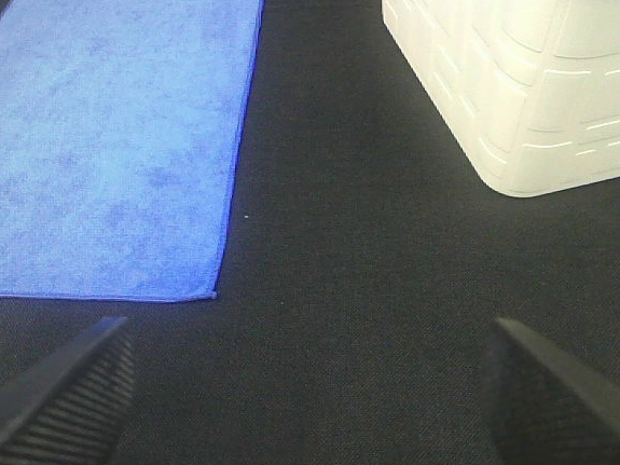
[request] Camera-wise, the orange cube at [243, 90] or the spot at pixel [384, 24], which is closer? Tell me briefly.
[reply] I can't see the orange cube here.
[request] how far is the spot at pixel [556, 363] from the spot at pixel [370, 355] in real life
Tell me briefly.
[reply] They're about 267 millimeters apart.
[request] At which pixel can you see the cream ribbed plastic bin, and how far away, in millimeters?
[reply] [524, 85], 326 millimeters
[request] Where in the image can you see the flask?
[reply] I can't tell, because I don't see any flask.
